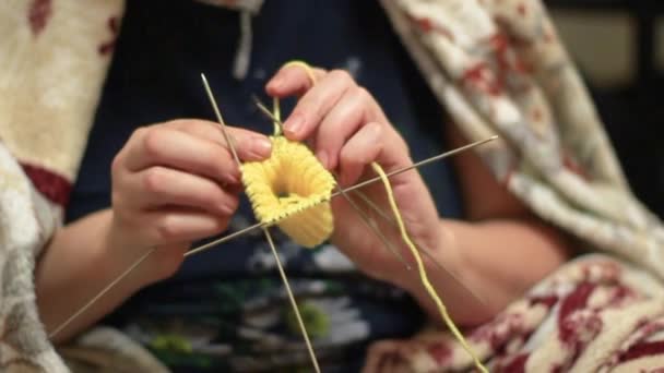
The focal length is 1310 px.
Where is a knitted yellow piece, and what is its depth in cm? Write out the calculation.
Position in the image: (292, 192)
Edge pixels: (270, 137), (321, 242)
Span in pixels = sqrt((321 - 270)**2 + (242 - 137)**2) = 117 px
Actual span ~ 6.8 cm
Distance from the camera = focal length * actual span / span in pixels = 1310 * 6.8 / 117 = 76.1 cm
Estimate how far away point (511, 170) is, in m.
0.990
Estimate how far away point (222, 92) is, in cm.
94.3
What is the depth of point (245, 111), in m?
0.939
